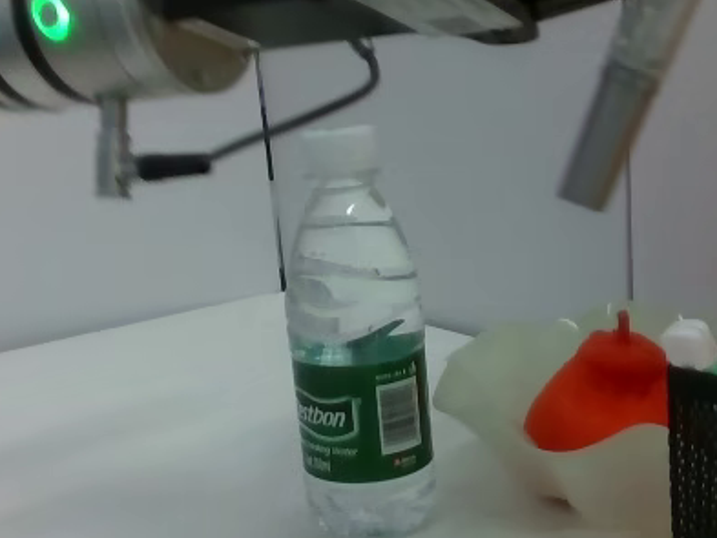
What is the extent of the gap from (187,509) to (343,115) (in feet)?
1.428

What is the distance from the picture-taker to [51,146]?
890 mm

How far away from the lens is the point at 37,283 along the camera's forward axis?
0.900 meters

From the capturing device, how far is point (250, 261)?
994 millimetres

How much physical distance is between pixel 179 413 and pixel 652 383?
310 mm

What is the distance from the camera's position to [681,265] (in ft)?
2.089

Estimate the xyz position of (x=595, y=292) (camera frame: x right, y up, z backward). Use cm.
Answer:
(14.9, -1.5, -69.6)

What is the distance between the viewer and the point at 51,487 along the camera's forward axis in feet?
1.897

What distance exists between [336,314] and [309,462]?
73 millimetres

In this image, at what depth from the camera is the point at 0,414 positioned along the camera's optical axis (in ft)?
2.344

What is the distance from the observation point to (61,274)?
0.908 meters

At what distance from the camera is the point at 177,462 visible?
1.966 ft

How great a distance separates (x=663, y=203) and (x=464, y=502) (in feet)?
0.759

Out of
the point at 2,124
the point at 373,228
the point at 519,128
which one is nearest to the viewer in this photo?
the point at 373,228

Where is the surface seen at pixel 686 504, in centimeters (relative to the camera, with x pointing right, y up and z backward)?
(10.0, -7.2, -33.4)

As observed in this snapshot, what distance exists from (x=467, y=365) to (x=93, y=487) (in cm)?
20.5

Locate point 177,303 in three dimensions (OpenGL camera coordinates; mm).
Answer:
(-157, -30, -963)

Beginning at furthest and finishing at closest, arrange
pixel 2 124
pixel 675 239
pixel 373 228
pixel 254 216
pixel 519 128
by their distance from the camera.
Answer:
pixel 254 216 → pixel 2 124 → pixel 519 128 → pixel 675 239 → pixel 373 228

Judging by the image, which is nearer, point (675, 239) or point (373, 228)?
point (373, 228)

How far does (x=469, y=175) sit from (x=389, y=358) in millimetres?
339

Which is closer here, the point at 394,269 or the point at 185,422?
the point at 394,269

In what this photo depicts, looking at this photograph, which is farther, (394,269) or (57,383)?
(57,383)

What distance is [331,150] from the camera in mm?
456
